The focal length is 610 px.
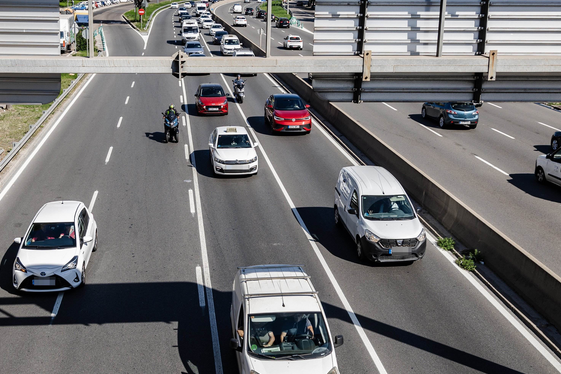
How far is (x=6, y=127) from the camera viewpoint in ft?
98.7

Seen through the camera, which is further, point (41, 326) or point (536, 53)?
point (41, 326)

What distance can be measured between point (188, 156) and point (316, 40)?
18.5 metres

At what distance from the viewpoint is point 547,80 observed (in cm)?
929

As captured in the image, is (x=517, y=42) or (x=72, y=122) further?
(x=72, y=122)

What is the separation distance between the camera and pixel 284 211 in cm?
2048

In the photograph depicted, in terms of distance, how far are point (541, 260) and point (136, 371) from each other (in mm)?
11430

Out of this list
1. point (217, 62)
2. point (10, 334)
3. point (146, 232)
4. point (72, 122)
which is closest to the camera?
point (217, 62)

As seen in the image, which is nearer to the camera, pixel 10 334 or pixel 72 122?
pixel 10 334

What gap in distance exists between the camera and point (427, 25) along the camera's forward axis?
29.2 ft

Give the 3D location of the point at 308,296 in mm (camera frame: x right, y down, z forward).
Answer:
(480, 1982, 11492)

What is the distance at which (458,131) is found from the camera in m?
33.6

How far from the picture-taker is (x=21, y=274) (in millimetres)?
13851

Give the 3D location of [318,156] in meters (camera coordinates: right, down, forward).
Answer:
(1.59, -1.37, 27.44)

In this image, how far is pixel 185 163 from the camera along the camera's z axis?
25595mm

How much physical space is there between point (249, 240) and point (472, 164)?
1293 cm

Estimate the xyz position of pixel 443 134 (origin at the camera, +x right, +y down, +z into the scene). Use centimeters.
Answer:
(829, -276, 3277)

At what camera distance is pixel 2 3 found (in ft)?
25.0

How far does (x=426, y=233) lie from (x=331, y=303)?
590cm

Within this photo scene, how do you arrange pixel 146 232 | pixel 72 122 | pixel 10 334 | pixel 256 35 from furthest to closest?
pixel 256 35
pixel 72 122
pixel 146 232
pixel 10 334

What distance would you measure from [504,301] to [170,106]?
19505 millimetres

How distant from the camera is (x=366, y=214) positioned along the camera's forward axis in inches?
667

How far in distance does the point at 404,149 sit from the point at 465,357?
17148mm
